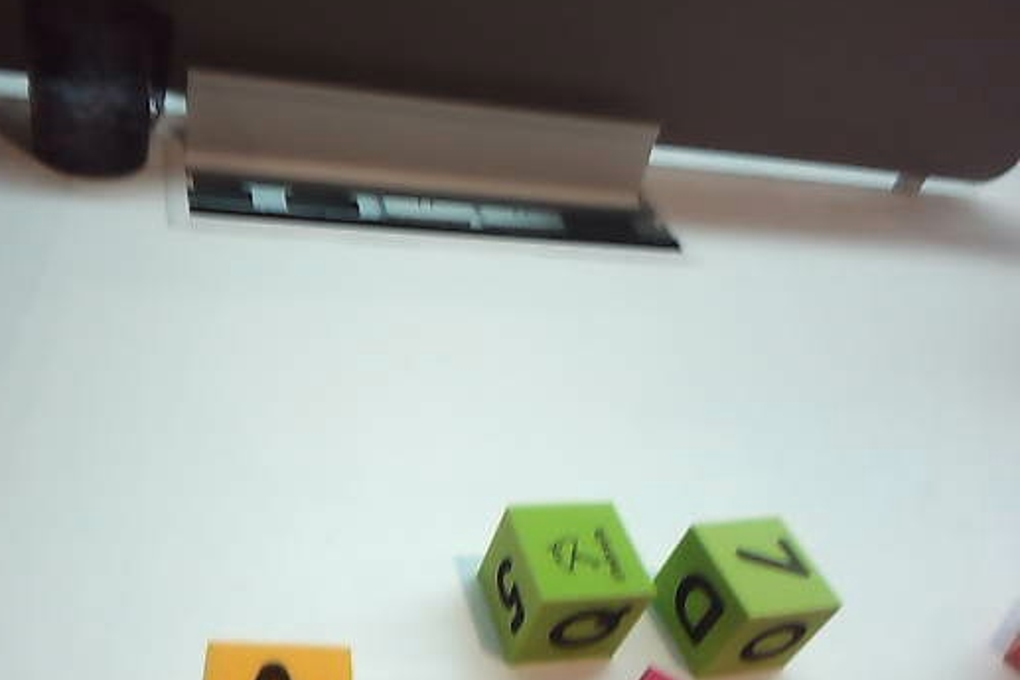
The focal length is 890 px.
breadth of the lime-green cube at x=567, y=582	74 mm
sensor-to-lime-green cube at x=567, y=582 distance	363 mm
